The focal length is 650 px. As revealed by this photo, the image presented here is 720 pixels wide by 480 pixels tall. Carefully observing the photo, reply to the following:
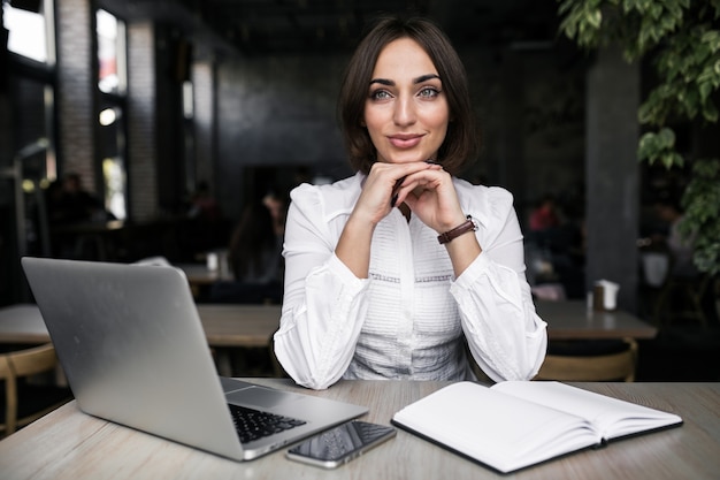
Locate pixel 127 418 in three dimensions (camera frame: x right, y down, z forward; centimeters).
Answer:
(-35, 27, 98)

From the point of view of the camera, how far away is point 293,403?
109cm

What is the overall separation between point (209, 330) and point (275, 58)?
1251 centimetres

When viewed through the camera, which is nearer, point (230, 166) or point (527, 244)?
point (527, 244)

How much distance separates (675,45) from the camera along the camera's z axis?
2.19m

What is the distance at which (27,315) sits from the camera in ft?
10.3

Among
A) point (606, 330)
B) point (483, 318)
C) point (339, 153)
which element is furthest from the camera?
point (339, 153)

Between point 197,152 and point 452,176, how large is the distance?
1347cm

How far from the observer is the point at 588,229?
5.25 meters

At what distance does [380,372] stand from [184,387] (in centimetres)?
70

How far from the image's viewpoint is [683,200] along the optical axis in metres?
2.56

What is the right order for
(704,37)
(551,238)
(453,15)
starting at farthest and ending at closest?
(453,15), (551,238), (704,37)

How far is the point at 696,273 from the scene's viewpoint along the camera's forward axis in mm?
5797

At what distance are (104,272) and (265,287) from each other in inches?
107

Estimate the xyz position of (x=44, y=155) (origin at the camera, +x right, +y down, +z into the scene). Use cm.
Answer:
(-398, -106, 813)

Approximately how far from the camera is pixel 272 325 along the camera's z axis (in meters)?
2.87

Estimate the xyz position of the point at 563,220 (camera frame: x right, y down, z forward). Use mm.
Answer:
(3494, -337, 11117)

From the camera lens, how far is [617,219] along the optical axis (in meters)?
5.16

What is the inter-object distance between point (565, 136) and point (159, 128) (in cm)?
758

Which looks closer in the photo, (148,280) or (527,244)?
(148,280)

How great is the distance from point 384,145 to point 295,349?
49 centimetres

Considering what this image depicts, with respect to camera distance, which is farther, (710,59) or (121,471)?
(710,59)

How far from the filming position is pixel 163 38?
10961mm
